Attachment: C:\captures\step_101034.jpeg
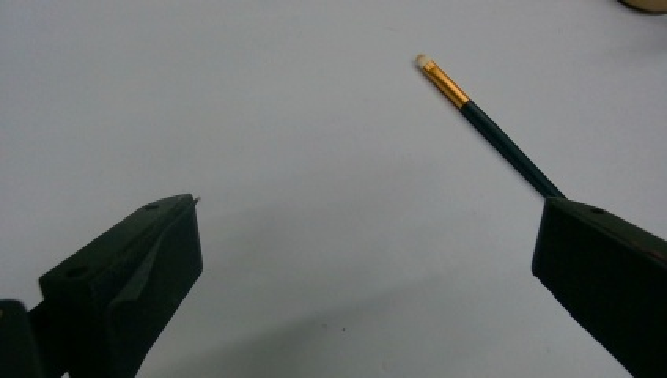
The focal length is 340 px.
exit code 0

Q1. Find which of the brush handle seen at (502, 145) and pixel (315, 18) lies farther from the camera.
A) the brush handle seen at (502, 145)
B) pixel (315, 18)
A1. B

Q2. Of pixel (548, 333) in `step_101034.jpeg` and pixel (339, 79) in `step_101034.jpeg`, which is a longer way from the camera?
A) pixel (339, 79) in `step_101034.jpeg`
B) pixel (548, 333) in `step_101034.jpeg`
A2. A

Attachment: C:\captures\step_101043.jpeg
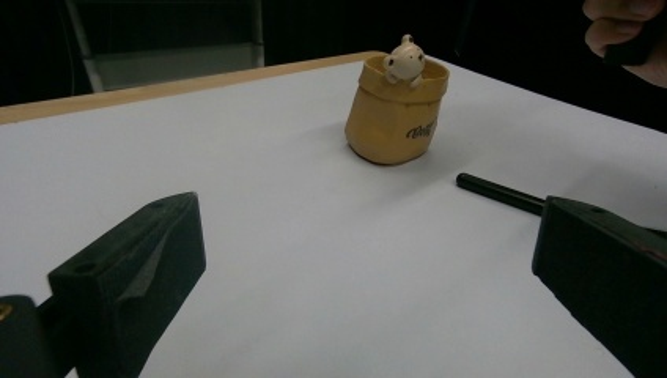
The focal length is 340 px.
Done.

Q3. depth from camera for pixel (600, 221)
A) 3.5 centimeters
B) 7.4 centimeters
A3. B

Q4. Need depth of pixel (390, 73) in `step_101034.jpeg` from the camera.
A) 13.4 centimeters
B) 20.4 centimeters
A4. B

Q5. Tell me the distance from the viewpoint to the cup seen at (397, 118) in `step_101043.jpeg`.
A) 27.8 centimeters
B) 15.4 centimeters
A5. A

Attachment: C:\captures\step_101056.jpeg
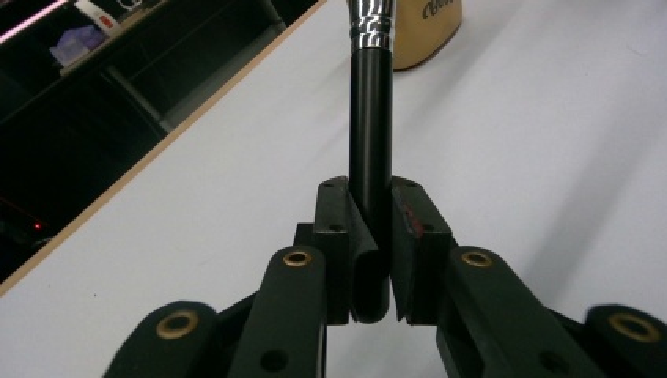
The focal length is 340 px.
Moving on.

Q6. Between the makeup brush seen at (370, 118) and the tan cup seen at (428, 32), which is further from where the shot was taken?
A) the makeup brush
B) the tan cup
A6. B

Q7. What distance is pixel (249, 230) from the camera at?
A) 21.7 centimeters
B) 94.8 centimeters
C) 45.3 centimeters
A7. A

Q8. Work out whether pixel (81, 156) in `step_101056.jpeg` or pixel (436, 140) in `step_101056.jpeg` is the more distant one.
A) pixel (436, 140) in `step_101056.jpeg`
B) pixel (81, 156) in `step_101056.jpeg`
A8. B

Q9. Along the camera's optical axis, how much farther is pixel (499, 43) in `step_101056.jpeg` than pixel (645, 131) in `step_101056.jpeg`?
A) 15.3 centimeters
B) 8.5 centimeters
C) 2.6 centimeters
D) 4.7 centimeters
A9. B

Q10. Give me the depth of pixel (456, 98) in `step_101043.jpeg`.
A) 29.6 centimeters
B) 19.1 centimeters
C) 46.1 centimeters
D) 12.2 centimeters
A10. C

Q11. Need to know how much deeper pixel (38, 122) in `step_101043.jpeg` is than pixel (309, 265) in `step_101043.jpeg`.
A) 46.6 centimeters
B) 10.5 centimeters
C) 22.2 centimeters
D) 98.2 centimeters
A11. B

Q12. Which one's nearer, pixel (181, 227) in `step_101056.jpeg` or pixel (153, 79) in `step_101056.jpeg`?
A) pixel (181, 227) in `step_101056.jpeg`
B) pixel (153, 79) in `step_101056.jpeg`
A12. A

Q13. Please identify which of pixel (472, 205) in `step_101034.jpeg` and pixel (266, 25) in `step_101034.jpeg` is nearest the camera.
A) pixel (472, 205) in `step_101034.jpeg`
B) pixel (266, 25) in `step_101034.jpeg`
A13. A

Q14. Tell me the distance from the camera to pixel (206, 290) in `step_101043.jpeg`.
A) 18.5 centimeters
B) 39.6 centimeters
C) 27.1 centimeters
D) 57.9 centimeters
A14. A

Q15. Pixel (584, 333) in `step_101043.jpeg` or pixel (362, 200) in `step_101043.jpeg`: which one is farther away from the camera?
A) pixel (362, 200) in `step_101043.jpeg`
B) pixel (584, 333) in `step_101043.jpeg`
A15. A

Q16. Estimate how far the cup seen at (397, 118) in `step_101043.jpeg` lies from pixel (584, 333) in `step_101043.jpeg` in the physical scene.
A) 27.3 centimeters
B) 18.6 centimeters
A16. B

